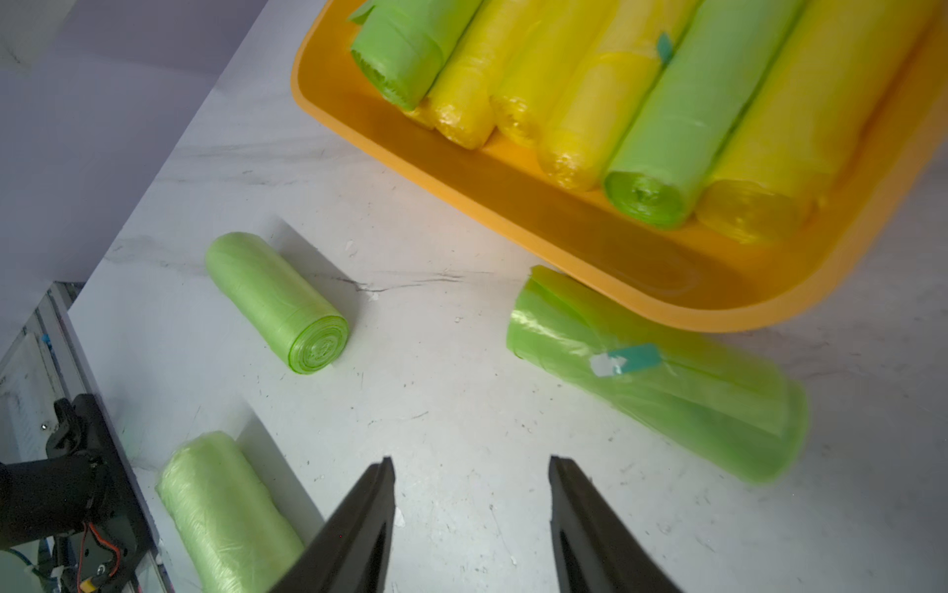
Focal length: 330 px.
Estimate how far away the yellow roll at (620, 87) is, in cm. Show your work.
Physical span ≈ 4.1 cm
Opposite edges: (580, 64), (642, 100)
Span in pixels = √((642 - 580)² + (100 - 64)²) = 72 px
Distance = focal length × physical span / span in pixels = 330 × 4.1 / 72 = 18.8 cm
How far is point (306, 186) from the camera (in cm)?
32.9
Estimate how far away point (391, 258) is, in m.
0.273
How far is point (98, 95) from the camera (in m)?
0.408
